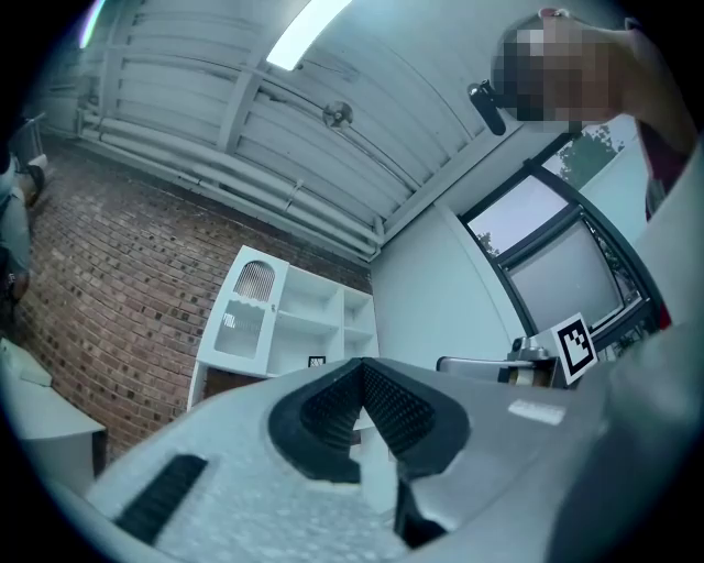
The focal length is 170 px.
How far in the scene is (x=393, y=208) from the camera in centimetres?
176.5

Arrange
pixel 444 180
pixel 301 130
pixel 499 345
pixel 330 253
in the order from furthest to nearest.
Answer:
1. pixel 330 253
2. pixel 444 180
3. pixel 301 130
4. pixel 499 345

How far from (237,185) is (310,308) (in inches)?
45.89

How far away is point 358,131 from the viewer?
1.12 meters

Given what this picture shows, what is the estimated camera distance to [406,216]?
5.310ft

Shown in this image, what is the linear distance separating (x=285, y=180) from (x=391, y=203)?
1.13m

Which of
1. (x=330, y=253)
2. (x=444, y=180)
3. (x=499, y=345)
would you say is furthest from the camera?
(x=330, y=253)

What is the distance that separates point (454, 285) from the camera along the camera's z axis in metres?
1.09

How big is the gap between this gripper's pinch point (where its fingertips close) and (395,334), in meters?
1.38

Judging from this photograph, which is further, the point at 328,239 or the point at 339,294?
the point at 328,239

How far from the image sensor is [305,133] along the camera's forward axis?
1.11m

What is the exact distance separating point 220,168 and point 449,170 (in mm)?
2042

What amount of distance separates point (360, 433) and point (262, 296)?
1.15 m

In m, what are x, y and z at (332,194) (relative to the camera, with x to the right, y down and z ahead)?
(-0.228, -0.895, 1.605)

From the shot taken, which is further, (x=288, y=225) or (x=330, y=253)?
(x=330, y=253)

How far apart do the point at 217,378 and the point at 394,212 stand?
2.09 meters

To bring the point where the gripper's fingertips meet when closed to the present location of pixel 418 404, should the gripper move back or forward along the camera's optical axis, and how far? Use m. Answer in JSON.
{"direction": "back", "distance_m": 0.049}

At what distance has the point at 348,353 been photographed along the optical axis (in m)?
1.18

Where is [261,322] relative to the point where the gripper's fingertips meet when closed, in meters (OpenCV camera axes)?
(-0.462, 0.157, 0.619)

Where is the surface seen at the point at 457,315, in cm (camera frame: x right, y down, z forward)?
(69.3, 24.0, 100.5)

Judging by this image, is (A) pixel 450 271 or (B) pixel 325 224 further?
(B) pixel 325 224

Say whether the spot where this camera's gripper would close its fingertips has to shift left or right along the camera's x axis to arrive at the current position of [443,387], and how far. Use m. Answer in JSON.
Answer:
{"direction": "right", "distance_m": 0.035}

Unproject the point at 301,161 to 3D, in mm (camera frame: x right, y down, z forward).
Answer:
(-488, -1102, 1304)

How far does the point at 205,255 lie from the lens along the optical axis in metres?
0.93

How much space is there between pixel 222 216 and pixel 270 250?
0.53 meters

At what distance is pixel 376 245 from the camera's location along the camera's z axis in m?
1.77

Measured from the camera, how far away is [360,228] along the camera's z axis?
1.49m
